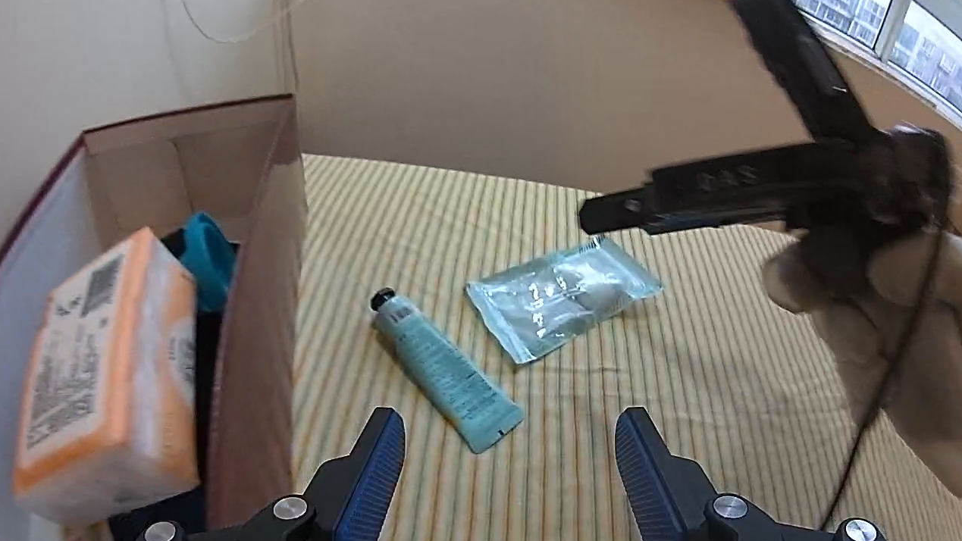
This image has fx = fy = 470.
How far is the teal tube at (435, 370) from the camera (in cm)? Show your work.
Actual span ~ 3.1 cm
Edge pixels: (419, 387), (458, 348)
Span in the image = sqrt((458 - 419)**2 + (387 - 348)**2) = 55 px
Distance = focal length * actual span / span in the image = 470 * 3.1 / 55 = 26.5 cm
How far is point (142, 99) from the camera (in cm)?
33.1
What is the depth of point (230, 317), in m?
0.143
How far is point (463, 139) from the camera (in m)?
0.701
